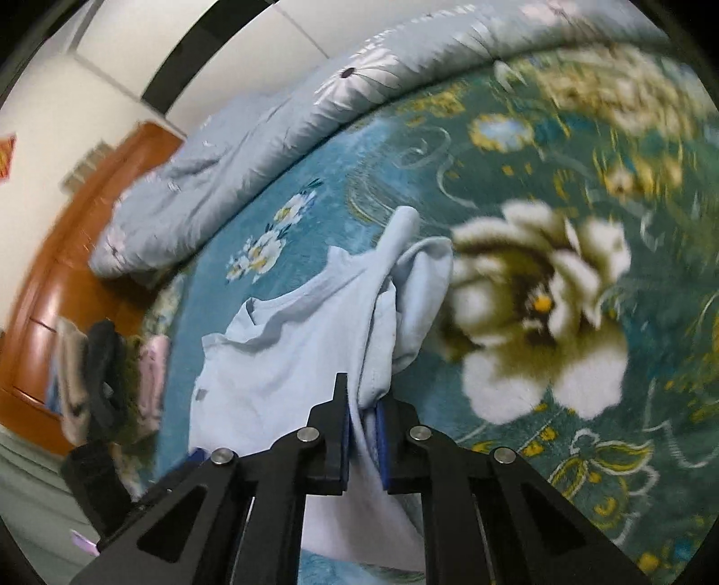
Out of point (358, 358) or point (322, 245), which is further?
point (322, 245)

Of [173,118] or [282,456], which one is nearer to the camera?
[282,456]

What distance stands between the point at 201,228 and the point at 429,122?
578 millimetres

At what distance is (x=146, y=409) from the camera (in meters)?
0.413

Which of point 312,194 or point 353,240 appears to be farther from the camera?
point 312,194

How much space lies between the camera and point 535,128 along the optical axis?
0.186 meters

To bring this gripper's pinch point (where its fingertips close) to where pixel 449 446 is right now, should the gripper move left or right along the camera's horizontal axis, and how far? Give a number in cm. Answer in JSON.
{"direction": "right", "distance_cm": 2.6}

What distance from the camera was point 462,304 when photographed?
6.83 inches

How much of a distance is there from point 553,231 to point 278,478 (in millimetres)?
203

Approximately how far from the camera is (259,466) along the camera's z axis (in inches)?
2.68

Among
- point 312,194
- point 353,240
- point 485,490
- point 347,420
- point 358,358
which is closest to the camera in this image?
point 485,490

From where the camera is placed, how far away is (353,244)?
271mm

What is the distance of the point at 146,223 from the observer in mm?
656

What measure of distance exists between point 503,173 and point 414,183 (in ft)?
0.300

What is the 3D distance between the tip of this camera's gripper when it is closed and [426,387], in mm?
56

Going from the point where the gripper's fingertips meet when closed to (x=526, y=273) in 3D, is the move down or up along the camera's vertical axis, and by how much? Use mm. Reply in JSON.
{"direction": "up", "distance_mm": 60}

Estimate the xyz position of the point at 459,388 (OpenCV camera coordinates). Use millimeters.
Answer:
(60, 47, 153)

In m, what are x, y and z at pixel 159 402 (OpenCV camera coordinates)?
(-0.417, 0.194, 0.445)

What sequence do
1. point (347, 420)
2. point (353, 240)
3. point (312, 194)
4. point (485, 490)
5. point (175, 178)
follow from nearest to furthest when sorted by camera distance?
point (485, 490), point (347, 420), point (353, 240), point (312, 194), point (175, 178)

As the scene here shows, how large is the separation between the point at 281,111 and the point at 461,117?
509 mm

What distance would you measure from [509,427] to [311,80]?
83.2 cm

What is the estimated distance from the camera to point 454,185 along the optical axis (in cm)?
22.2

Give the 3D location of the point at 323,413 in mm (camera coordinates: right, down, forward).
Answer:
(-13, 38, 95)

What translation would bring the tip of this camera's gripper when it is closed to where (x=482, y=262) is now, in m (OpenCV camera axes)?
(0.085, -0.070, 0.047)

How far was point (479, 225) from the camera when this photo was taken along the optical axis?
19.0 centimetres

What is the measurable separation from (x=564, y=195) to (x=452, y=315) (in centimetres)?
13.0

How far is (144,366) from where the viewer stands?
0.451 metres
